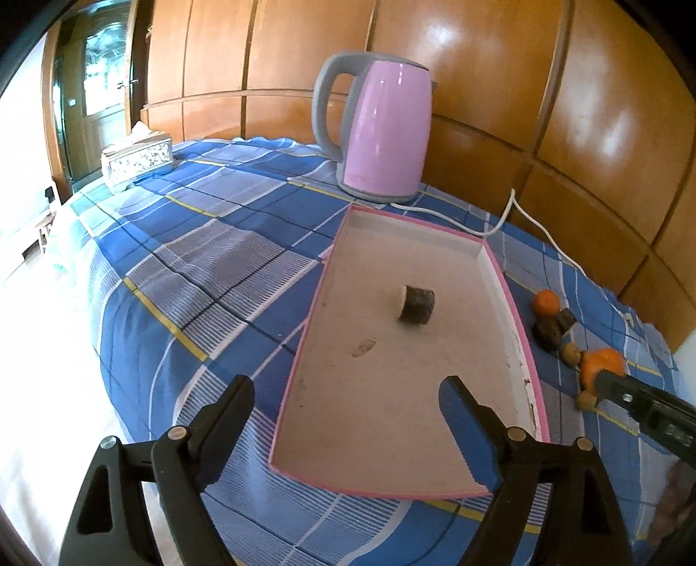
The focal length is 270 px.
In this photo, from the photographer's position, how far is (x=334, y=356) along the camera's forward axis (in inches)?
7.75

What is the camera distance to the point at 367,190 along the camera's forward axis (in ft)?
1.271

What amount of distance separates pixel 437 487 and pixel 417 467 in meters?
0.021

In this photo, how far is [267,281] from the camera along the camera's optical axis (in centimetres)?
24.5

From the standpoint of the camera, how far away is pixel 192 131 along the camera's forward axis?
2.372 ft

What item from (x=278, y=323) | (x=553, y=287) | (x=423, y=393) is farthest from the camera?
(x=553, y=287)

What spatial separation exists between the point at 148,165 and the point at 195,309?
467 millimetres

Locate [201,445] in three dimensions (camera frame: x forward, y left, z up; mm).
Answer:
(62, 42, -42)

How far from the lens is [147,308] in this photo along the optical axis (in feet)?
0.658

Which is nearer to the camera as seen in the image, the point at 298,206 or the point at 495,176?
the point at 298,206

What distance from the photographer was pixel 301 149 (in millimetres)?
569

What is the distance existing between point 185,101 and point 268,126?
0.461 metres

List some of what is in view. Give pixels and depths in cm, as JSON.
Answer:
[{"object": "pink electric kettle", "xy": [383, 131], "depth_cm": 32.4}, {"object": "tray", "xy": [524, 351], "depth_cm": 19.1}, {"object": "tissue box", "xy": [137, 159], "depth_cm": 37.2}]

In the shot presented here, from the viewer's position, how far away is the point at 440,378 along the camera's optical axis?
19.5 centimetres

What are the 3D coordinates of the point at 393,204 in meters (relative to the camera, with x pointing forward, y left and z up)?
(0.397, -0.075, 0.155)

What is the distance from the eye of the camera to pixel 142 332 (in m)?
0.187

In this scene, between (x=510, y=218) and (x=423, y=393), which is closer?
(x=423, y=393)

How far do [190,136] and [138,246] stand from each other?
81.1 cm
